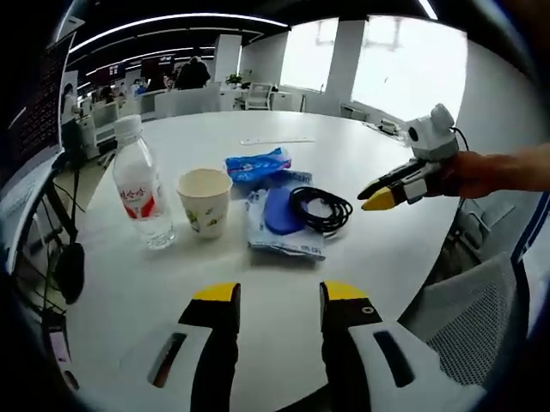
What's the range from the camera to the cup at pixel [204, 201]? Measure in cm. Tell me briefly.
Somewhere near 19.5 cm.
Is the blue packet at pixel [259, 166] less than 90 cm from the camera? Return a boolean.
true
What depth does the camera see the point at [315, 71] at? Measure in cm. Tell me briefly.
302.6 cm from the camera.
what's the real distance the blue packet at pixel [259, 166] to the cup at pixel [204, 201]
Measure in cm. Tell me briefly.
Estimated: 18.5 cm.
